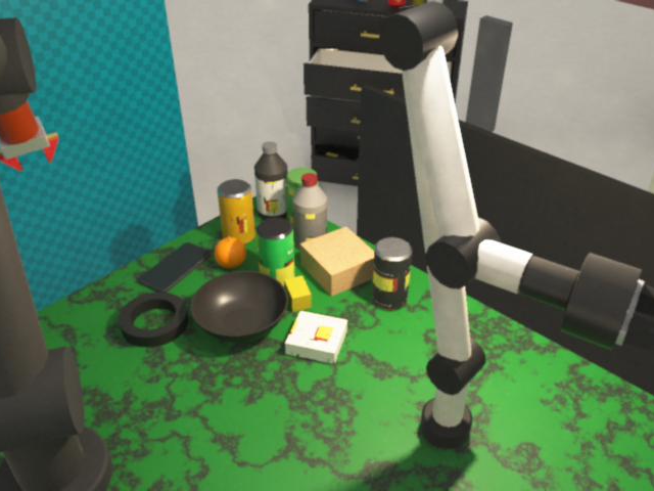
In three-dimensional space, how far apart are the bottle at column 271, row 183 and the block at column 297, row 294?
0.9 feet
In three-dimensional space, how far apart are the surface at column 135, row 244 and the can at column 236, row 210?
1.8 feet
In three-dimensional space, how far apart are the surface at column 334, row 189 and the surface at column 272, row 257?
5.1 feet
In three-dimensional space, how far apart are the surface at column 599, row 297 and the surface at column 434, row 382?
1.1 feet
